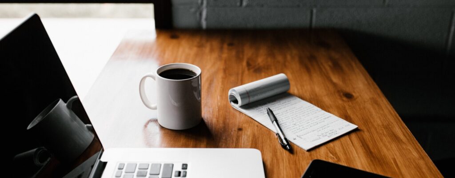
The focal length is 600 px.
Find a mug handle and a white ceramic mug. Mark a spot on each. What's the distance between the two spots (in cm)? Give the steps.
Mug handle: at (143, 91), depth ~ 105.3 cm
White ceramic mug: at (175, 97), depth ~ 99.6 cm
Offset across the image ~ 6.2 cm
Depth offset = 105.3 - 99.6 = 5.7 cm
Distance = sqrt(offset across the image**2 + depth offset**2) = sqrt(6.2**2 + 5.7**2) = 8.4 cm
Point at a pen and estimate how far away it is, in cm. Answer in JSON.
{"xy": [278, 130], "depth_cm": 101.8}
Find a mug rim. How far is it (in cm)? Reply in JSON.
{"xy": [177, 64], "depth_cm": 103.3}
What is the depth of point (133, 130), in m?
1.033
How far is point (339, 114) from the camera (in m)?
1.092
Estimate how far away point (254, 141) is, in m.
1.003
